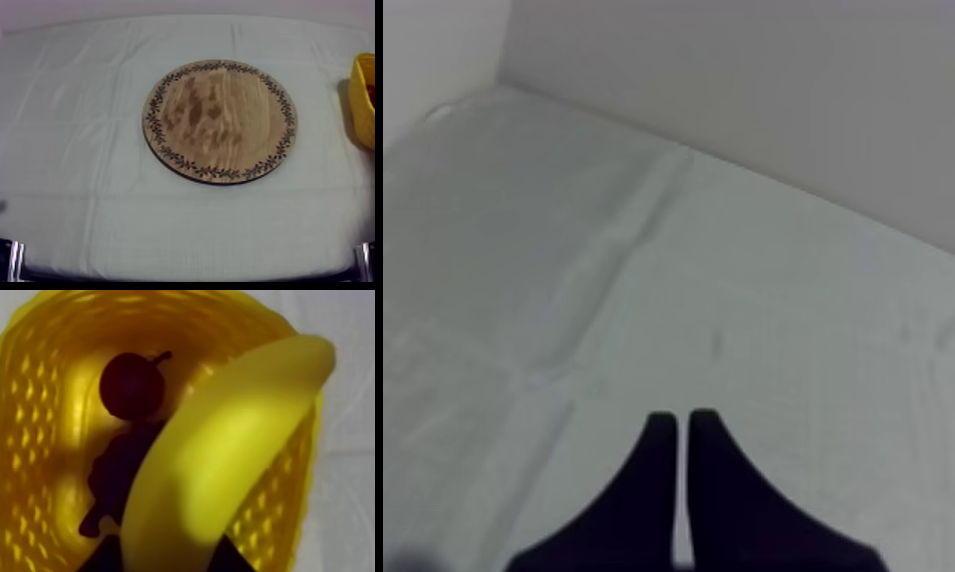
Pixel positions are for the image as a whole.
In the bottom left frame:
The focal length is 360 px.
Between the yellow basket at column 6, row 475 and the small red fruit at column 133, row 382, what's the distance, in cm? 11.3 cm
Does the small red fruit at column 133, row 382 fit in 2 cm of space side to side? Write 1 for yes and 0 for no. 0
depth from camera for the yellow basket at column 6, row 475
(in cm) 17.5 cm
